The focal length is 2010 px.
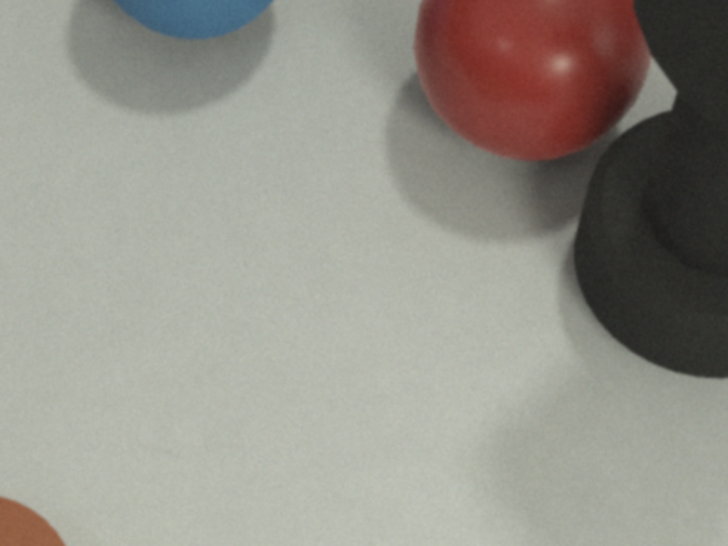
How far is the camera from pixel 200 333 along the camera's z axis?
0.614m

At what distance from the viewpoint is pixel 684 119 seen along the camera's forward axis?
1.812ft

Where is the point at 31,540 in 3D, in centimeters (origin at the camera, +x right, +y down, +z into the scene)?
(-9.3, 7.5, 55.7)

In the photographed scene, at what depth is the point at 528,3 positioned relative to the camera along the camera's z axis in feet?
1.963

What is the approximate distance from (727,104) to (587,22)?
0.099 metres

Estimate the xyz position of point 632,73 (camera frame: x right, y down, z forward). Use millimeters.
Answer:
(81, -60, 612)

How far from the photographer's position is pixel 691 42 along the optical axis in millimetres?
505

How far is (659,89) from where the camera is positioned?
0.668 meters

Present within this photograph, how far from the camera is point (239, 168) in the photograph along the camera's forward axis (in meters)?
0.644

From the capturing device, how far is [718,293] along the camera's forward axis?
0.589 meters

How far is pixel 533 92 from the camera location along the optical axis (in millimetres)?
601

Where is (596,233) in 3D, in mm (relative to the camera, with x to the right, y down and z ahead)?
(69, -12, 600)

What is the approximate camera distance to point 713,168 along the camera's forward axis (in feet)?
1.805
